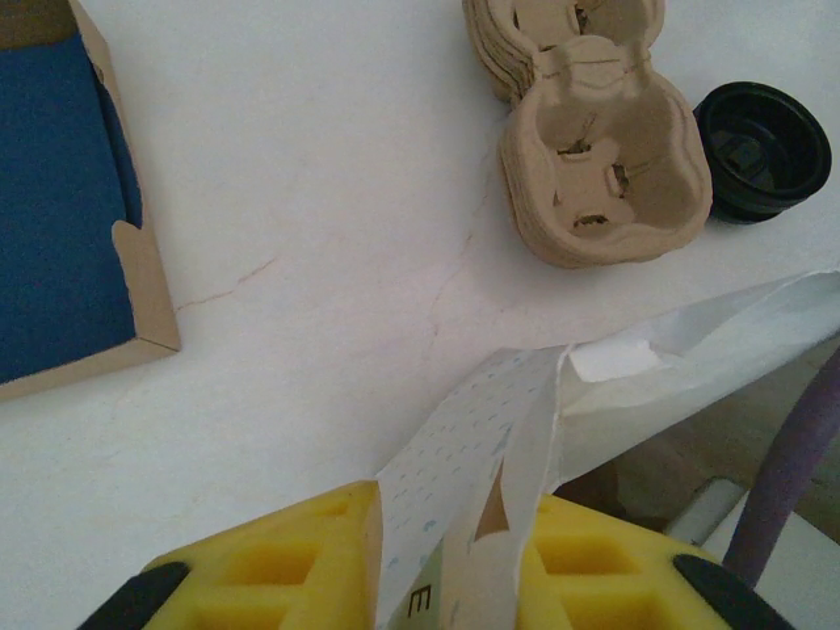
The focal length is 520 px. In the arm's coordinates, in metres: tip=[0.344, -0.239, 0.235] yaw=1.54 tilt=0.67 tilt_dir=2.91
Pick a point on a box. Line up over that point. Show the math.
Box: at (85, 307)
Going straight down, the gripper lands at: (371, 448)
Gap right in the picture ≈ -0.162 m
Gap up in the picture ≈ 0.079 m
Picture right, in the arm's axes = (cos(yaw), sin(yaw)) = (cos(1.54), sin(1.54)) = (0.031, 1.000)
Picture up, in the arm's axes = (-sin(yaw), cos(yaw)) = (-1.000, 0.031)
Move = gap right * picture right + gap up * picture up = -0.162 * (0.031, 1.000) + 0.079 * (-1.000, 0.031) = (-0.084, -0.160) m
New position = tip + move = (0.344, -0.239) + (-0.084, -0.160) = (0.260, -0.399) m
Distance to move = sqrt((-0.084)^2 + (-0.160)^2) = 0.181 m
Lined up to begin with (within 0.02 m)? 0.181 >= 0.02, so no
